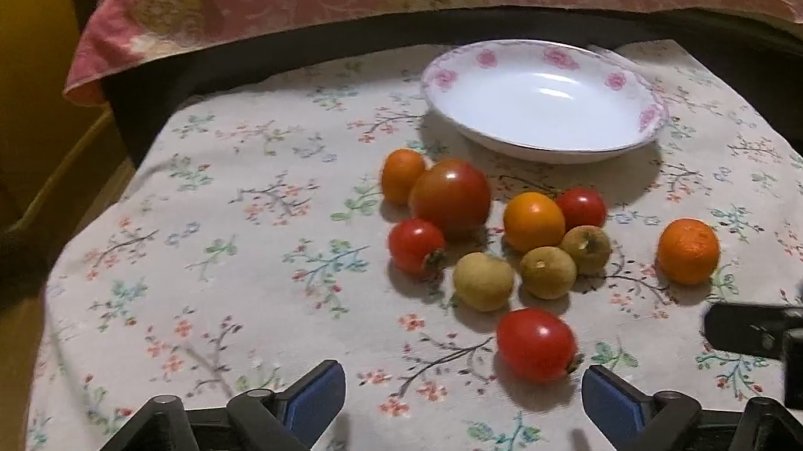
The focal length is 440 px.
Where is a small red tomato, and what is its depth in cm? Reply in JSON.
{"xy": [536, 342], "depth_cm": 17.1}
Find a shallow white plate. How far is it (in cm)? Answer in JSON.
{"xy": [526, 98], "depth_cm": 33.3}
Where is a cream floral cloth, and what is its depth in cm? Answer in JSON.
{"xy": [238, 266], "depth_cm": 21.9}
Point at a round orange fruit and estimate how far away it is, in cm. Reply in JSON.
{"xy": [688, 245], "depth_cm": 20.5}
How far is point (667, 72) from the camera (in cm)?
39.3
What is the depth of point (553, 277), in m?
0.201
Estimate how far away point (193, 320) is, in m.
0.193
